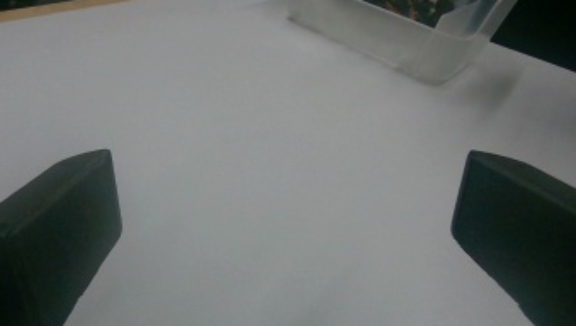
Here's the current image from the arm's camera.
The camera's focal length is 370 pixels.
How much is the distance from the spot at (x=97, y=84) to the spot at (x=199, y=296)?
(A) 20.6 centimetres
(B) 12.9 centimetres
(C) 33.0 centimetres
(A) 20.6 centimetres
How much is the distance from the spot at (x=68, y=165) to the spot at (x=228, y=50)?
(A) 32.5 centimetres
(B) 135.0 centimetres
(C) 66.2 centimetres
(A) 32.5 centimetres
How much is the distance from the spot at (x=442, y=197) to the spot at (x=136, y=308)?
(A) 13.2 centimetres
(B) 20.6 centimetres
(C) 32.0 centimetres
(B) 20.6 centimetres
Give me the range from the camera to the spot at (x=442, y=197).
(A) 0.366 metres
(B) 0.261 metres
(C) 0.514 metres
(B) 0.261 metres
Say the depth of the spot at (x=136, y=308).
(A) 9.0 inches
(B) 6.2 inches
(B) 6.2 inches
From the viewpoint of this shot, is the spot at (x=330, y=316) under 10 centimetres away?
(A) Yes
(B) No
(B) No
